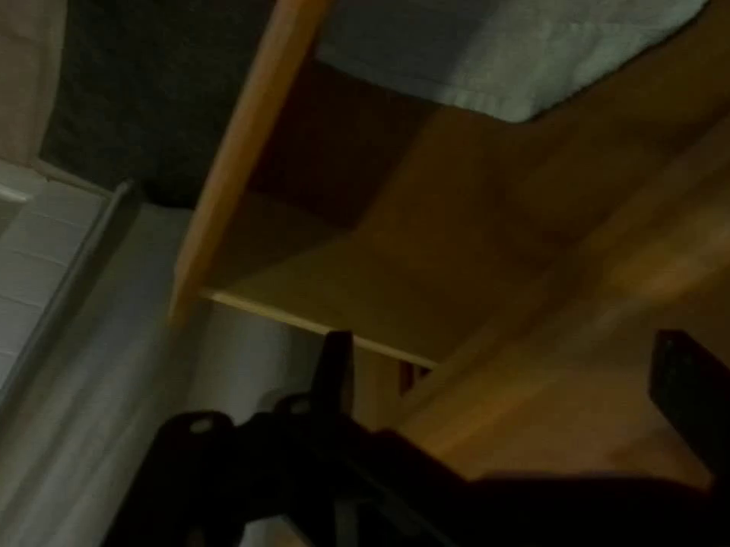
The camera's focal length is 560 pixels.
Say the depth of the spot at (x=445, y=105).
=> The estimated depth of the spot at (x=445, y=105) from the camera is 0.426 meters.
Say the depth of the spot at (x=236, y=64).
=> The estimated depth of the spot at (x=236, y=64) from the camera is 1.072 meters.
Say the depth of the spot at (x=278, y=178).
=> The estimated depth of the spot at (x=278, y=178) from the camera is 0.483 meters.
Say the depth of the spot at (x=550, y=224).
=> The estimated depth of the spot at (x=550, y=224) from the camera is 0.505 meters.
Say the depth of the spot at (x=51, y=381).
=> The estimated depth of the spot at (x=51, y=381) from the camera is 0.927 meters.
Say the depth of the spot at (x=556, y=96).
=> The estimated depth of the spot at (x=556, y=96) from the camera is 0.399 meters.
